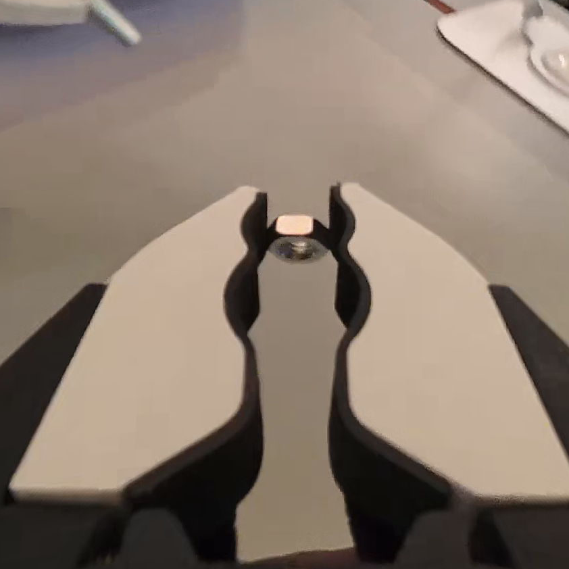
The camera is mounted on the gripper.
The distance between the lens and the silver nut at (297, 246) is 12.5 cm.
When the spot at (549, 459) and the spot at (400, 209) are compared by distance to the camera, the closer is the spot at (549, 459).
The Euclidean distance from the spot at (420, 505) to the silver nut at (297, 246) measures 6.8 cm.
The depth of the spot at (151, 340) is 8.5 cm.
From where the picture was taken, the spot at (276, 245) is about 12.5 cm away.
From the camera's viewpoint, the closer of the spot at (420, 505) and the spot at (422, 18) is the spot at (420, 505).
